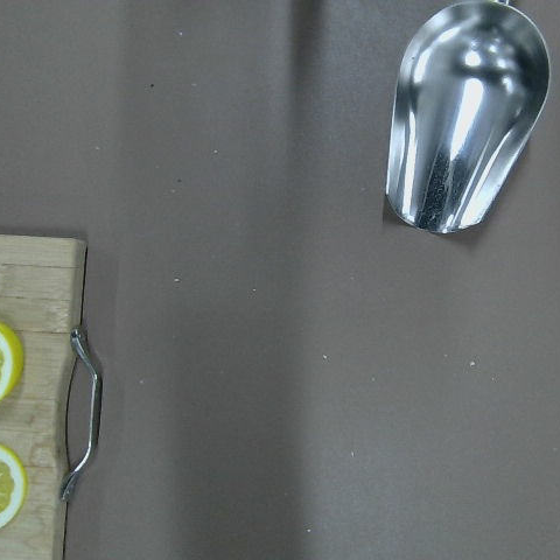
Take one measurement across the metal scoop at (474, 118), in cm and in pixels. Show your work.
Actual size ≈ 9.4 cm
Opposite edges: (394, 92), (529, 137)
Size in the image = √((529 - 394)² + (137 - 92)²) = 142 px
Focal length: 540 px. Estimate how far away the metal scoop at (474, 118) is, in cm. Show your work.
Distance = focal length × actual size / size in the image = 540 × 9.4 / 142 = 35.7 cm
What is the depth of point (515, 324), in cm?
37.7
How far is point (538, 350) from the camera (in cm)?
37.5
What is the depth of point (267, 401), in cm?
37.7
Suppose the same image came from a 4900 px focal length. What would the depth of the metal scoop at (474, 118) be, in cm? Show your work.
Distance = focal length × actual size / size in the image = 4900 × 9.4 / 142 = 324.4 cm
